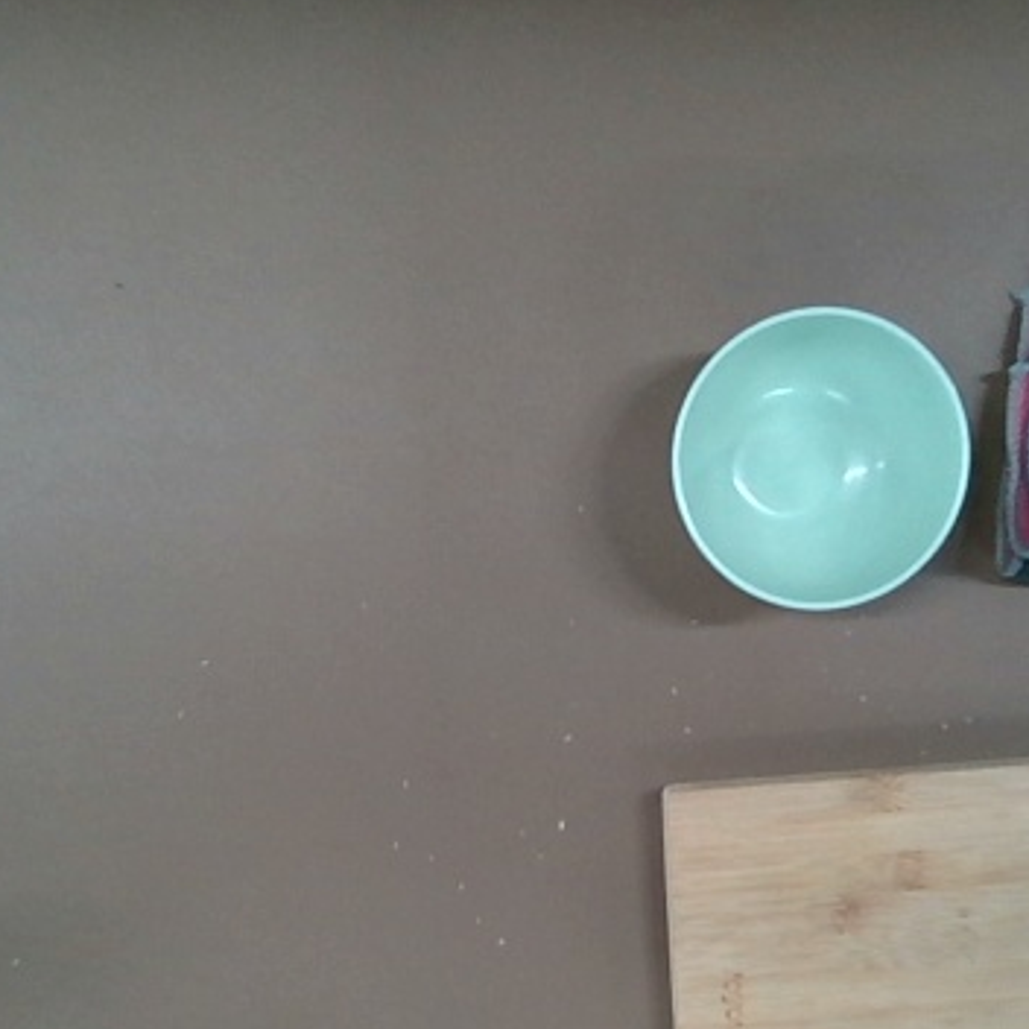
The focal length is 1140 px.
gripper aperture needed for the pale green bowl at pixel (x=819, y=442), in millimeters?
Approximately 119 mm.
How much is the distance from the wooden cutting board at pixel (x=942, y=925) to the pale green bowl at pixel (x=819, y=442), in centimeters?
Approximately 22.8 cm.
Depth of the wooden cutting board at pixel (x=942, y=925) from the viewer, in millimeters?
Approximately 519 mm.
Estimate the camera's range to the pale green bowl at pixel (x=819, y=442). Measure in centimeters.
Approximately 49.2 cm.
